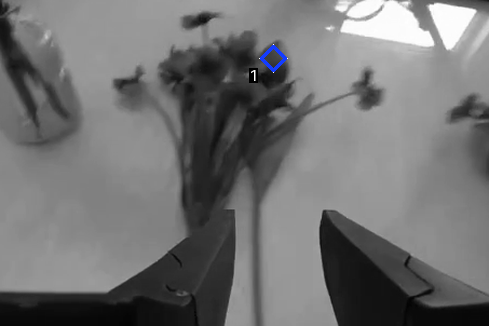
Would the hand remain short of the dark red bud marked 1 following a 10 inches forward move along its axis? No.
